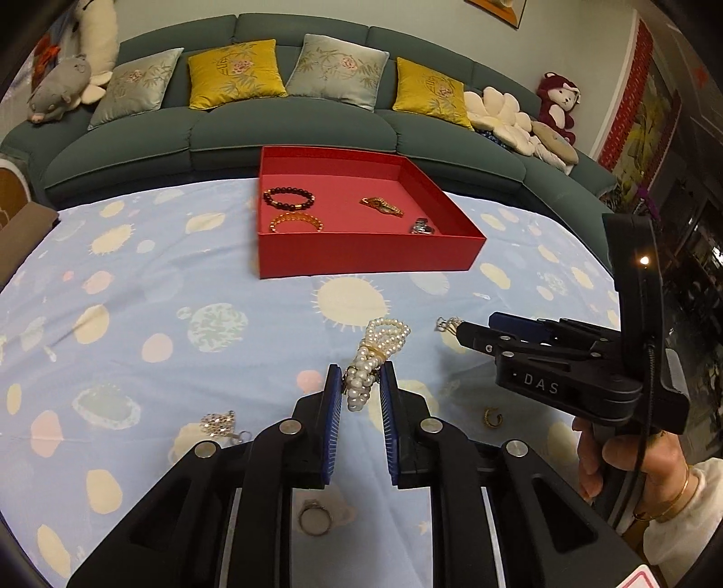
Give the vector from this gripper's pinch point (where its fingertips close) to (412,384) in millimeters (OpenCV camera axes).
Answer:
(38, 26, 74)

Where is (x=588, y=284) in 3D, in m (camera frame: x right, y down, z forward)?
(0.420, -0.037, 0.397)

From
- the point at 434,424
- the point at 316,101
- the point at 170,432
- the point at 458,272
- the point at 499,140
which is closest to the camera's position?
the point at 434,424

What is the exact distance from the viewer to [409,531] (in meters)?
0.130

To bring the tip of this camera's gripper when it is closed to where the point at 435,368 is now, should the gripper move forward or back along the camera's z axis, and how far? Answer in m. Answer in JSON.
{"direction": "forward", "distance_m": 0.087}

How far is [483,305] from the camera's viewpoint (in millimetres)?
283

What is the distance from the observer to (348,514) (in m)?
0.133

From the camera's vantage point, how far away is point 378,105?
1084 mm

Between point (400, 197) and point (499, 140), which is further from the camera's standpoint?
point (499, 140)

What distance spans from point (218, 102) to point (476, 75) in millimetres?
1504

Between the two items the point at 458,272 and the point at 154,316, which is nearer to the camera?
the point at 154,316

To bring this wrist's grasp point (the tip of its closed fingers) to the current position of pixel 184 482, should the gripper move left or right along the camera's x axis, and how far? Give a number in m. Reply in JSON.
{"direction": "left", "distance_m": 0.045}

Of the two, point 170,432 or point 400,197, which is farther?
point 400,197

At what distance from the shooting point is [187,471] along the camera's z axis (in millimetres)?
52

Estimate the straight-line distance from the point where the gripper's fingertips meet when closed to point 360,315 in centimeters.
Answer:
11.2

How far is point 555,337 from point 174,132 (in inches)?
40.98

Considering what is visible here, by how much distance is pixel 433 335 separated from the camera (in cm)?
24.1

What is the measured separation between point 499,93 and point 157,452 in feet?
6.450

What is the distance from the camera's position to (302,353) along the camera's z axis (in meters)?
0.203

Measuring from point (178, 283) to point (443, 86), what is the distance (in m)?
1.479

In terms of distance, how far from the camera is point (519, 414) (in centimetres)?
20.0

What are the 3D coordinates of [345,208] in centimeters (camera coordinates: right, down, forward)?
(-2.4, -12.7, 35.7)

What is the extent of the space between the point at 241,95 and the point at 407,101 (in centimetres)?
74.4

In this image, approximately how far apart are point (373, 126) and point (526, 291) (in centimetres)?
81.0

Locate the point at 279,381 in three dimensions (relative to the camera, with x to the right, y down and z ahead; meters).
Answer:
(-0.058, 0.054, 0.184)

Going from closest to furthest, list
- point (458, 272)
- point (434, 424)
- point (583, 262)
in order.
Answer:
point (434, 424), point (458, 272), point (583, 262)

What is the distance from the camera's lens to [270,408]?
170mm
